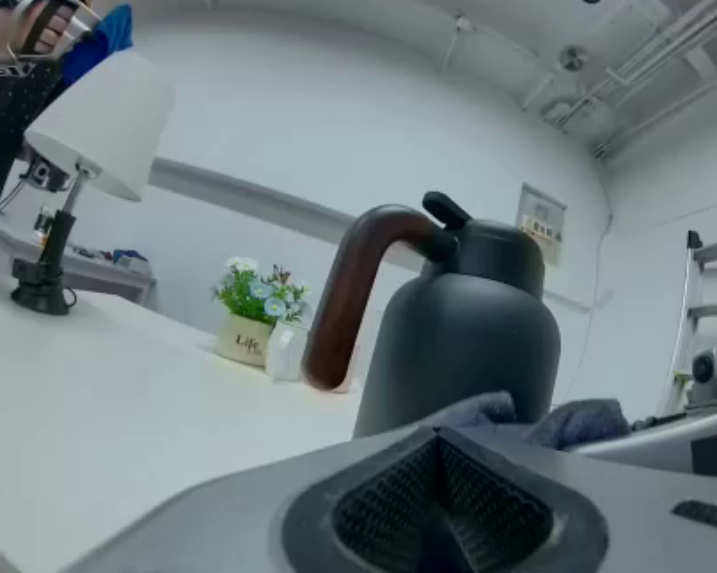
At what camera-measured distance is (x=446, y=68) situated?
184.5 centimetres

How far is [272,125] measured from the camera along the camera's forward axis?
171.1 centimetres

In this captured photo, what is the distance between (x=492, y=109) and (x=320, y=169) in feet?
4.986

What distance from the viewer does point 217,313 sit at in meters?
1.683

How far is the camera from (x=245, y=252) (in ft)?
5.662

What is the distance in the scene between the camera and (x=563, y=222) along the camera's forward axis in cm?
175.9

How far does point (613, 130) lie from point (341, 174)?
2554mm

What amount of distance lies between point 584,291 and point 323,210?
212.8 centimetres

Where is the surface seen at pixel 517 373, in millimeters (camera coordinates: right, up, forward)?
(86, -49, 126)

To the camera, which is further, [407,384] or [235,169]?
[235,169]

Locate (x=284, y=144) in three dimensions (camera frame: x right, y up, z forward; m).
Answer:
(-0.513, 0.920, 1.700)

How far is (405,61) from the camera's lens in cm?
182.6

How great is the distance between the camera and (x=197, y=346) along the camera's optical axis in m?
0.491

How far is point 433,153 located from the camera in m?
1.739

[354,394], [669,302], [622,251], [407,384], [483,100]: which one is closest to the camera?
[407,384]

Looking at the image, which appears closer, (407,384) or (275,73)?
(407,384)

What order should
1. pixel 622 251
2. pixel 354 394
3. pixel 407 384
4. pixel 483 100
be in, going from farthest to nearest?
pixel 483 100
pixel 622 251
pixel 354 394
pixel 407 384

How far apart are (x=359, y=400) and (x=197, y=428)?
0.939 feet

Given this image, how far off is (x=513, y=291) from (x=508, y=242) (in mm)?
37

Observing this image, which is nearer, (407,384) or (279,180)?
(407,384)

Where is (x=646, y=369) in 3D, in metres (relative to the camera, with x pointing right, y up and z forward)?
(1.747, -0.526, 0.998)

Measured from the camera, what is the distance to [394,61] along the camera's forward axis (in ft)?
5.973

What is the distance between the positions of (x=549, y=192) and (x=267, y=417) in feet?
7.918
